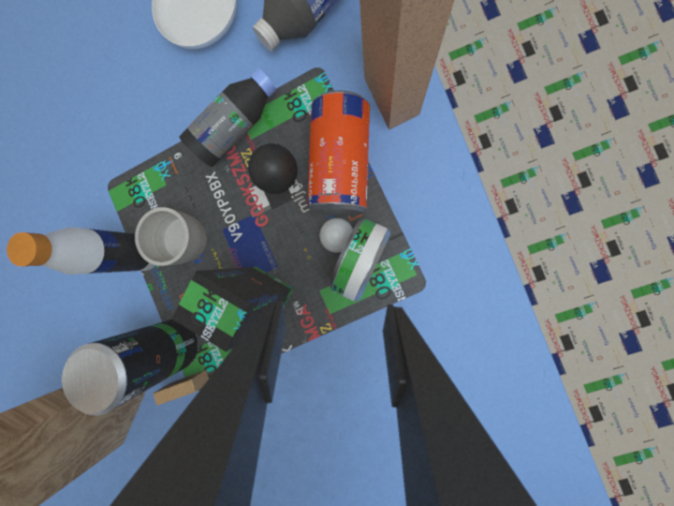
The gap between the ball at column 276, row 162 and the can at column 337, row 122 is 0.016m.
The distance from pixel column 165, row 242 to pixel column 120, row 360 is 0.166m.
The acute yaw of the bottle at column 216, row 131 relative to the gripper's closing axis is 45 degrees.
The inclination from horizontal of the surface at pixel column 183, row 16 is 0 degrees.
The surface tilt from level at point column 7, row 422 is 90 degrees.
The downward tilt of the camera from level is 83 degrees.
